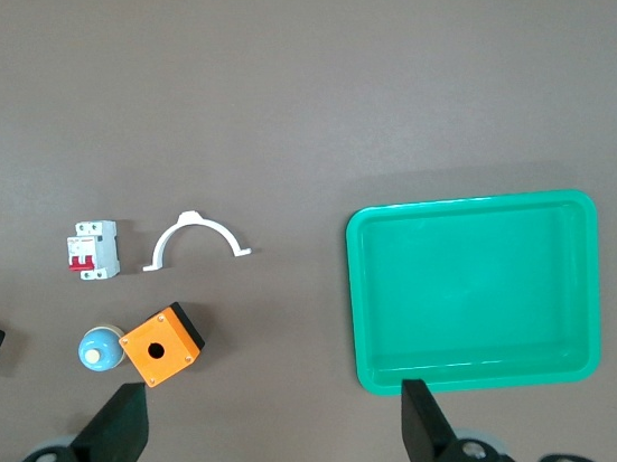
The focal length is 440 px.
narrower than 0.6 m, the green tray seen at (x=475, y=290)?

Yes

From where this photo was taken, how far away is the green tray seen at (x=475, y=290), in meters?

0.609

